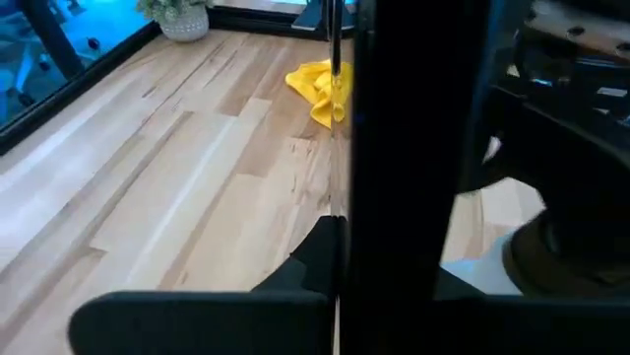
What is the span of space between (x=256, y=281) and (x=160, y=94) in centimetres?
37.4

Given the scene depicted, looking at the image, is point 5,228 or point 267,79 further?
point 267,79

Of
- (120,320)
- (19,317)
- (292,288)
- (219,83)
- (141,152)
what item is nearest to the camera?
(120,320)

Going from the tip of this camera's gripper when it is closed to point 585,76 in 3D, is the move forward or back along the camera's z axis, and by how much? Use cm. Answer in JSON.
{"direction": "forward", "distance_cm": 3.4}

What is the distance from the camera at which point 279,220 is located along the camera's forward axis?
1.234 ft

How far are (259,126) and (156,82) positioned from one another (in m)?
0.219

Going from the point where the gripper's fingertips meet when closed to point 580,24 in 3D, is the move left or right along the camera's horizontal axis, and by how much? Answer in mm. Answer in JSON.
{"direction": "right", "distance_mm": 99}

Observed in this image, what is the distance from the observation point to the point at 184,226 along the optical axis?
0.361 m

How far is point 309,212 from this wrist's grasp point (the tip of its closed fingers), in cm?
27.9

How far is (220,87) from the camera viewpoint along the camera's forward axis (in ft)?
1.785

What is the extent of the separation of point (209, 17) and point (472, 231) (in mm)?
643

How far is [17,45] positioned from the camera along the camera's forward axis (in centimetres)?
168.3

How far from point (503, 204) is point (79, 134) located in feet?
1.936

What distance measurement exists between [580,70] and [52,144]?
56.6cm

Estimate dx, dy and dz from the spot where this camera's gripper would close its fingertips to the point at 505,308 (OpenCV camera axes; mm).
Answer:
(13, -4, -71)

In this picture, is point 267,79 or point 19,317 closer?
point 19,317

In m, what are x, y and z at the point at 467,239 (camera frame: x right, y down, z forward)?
(0.174, 0.068, 0.371)

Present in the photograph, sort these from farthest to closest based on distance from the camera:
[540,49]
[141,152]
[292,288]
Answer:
[141,152]
[540,49]
[292,288]

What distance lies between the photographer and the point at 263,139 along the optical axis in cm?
46.7

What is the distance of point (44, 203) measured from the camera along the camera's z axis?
368 millimetres

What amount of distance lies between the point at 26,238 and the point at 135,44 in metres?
0.432

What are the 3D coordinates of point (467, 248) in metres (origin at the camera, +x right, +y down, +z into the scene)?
(0.170, 0.076, 0.362)

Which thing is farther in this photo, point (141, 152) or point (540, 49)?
point (141, 152)

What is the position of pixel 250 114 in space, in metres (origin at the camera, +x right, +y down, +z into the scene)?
(-0.106, -0.103, 0.499)

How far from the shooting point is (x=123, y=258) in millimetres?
329

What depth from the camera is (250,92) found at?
53.7 centimetres

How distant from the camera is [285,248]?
13.85 inches
